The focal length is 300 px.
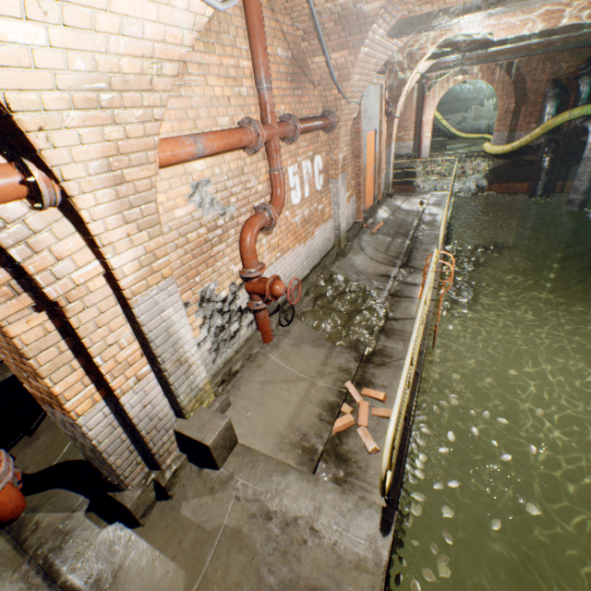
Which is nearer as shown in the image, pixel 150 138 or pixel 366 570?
pixel 150 138

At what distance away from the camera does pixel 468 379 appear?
397 inches

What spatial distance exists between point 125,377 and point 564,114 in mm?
17879

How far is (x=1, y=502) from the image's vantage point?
182 cm

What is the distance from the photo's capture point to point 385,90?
864 cm

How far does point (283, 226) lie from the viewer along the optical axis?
477cm

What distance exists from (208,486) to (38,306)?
2320 millimetres

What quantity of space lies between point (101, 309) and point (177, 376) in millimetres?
1025

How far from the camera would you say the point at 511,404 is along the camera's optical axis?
30.8 feet

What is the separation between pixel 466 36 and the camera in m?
7.28

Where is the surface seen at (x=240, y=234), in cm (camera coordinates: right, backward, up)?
(-71, -379, 79)

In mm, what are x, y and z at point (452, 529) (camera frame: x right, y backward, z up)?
(3462, -6535, -5177)

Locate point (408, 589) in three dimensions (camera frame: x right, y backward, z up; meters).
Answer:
(2.15, -5.62, -5.60)

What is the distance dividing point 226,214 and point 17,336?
2.26 m

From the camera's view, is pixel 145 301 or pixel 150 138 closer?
pixel 150 138

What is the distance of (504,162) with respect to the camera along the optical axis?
14.6 m

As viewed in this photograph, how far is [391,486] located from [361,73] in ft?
20.1

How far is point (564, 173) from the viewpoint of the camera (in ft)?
45.3

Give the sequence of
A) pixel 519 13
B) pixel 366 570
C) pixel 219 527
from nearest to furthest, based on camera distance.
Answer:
1. pixel 366 570
2. pixel 219 527
3. pixel 519 13

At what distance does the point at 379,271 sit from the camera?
6809 millimetres

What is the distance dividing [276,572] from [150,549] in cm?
128

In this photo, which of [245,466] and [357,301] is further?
[357,301]

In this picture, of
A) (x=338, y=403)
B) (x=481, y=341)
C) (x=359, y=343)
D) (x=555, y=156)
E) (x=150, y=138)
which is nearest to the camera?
(x=150, y=138)
